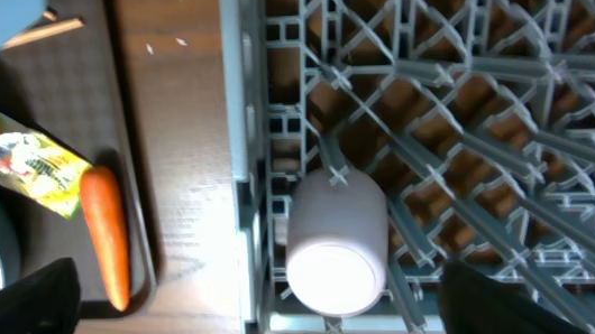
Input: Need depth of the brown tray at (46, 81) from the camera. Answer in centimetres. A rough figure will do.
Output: 29
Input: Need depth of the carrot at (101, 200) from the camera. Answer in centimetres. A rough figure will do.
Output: 29
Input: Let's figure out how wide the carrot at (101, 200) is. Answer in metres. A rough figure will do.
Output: 0.03
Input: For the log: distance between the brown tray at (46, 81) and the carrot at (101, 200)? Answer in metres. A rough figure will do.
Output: 0.11
